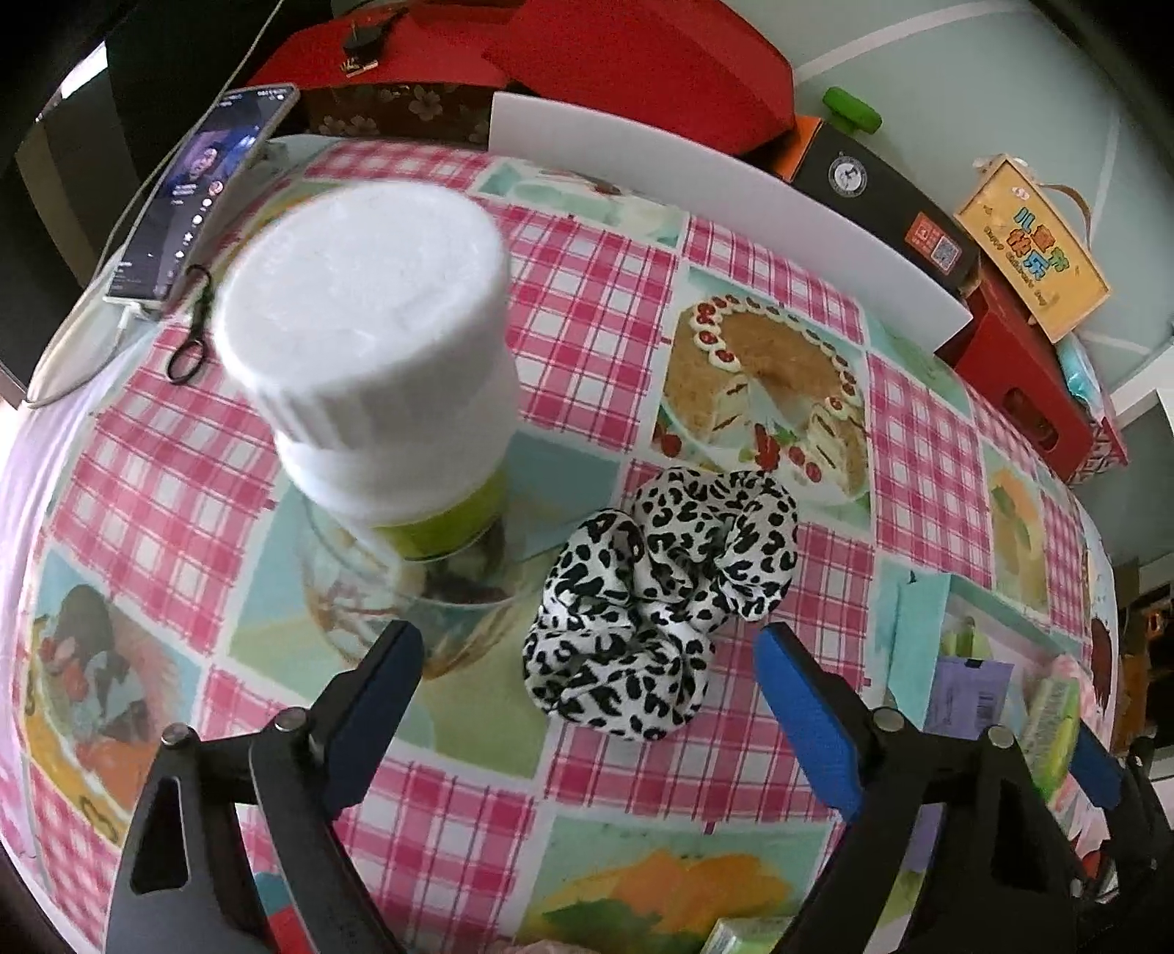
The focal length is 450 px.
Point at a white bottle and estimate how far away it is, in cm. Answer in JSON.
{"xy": [360, 319], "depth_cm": 5.2}
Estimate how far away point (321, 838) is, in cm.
4.1
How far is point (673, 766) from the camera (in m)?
0.131
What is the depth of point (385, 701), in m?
0.083
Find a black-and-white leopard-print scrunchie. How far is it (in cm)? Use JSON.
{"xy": [617, 654], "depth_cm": 11.9}
